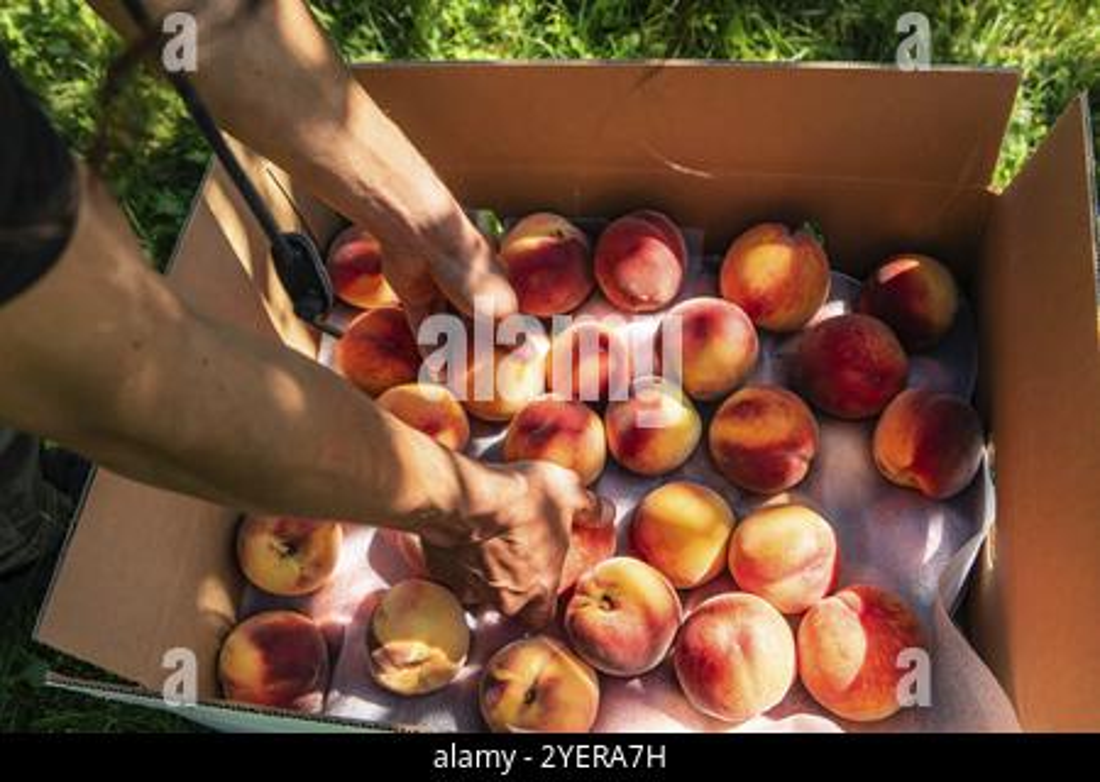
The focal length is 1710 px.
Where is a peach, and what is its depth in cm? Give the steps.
Location: (856, 651)
Opposite edges: (844, 717), (871, 587)
Size in pixels = √((871 − 844)² + (717 − 587)²) = 133 px
Real size ≈ 7.7 cm
Depth = focal length × real size / size in pixels = 1710 × 7.7 / 133 = 99.0 cm
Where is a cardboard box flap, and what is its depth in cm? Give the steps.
Location: (705, 120)
Opposite edges: (372, 96), (1003, 125)
Size in pixels = √((1003 − 372)² + (125 − 96)²) = 632 px
Real size ≈ 39.9 cm
Depth = focal length × real size / size in pixels = 1710 × 39.9 / 632 = 108.0 cm
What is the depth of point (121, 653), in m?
0.942
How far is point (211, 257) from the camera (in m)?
1.041
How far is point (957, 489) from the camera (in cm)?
105.9
